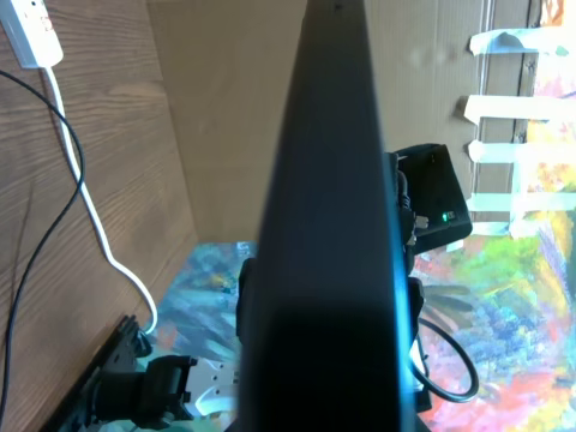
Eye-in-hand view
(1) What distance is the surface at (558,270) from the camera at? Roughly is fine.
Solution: 1058 millimeters
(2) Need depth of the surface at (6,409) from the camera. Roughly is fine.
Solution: 459 millimeters
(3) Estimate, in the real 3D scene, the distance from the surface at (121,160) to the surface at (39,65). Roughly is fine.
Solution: 235 millimeters
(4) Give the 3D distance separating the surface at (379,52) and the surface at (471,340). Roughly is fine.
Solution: 894 millimeters
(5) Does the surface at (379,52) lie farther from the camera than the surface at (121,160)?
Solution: Yes
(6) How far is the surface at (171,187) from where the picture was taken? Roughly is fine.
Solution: 937 millimeters
